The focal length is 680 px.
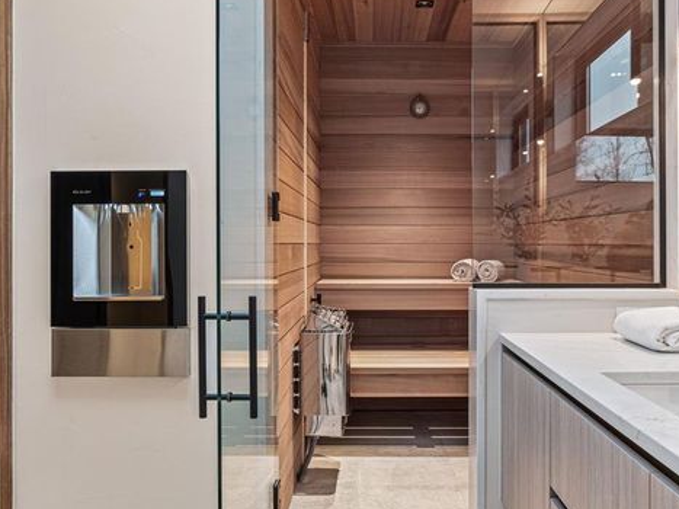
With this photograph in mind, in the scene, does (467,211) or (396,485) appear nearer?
(396,485)

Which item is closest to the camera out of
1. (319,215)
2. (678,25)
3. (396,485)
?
(678,25)

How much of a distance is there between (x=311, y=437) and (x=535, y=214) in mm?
2040

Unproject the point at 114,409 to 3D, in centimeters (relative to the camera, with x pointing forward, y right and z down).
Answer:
(235, -76, 53)

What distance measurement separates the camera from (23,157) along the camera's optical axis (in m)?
2.35

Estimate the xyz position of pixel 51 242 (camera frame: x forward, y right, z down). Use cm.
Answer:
(233, -96, -4)

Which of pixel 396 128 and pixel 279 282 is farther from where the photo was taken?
pixel 396 128

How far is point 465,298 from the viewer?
168 inches

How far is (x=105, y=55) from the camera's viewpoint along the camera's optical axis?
2.35m

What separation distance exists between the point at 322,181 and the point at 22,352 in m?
2.70

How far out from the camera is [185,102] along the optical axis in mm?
2344

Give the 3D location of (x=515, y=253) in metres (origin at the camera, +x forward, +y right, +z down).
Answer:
(2.33, 0.62, 0.00)

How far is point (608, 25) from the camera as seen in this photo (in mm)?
2344

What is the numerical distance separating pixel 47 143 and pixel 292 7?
1.29m

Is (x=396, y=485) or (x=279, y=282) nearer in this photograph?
(x=279, y=282)

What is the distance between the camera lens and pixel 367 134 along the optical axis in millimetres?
4670

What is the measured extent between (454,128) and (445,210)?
0.57 m

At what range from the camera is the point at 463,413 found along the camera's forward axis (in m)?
4.45

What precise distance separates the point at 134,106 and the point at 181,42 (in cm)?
27

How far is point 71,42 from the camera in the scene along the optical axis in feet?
7.71

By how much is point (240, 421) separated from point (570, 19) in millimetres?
1802

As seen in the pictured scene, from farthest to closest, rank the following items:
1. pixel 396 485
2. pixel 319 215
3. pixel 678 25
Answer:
pixel 319 215
pixel 396 485
pixel 678 25

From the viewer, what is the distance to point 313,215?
411 centimetres
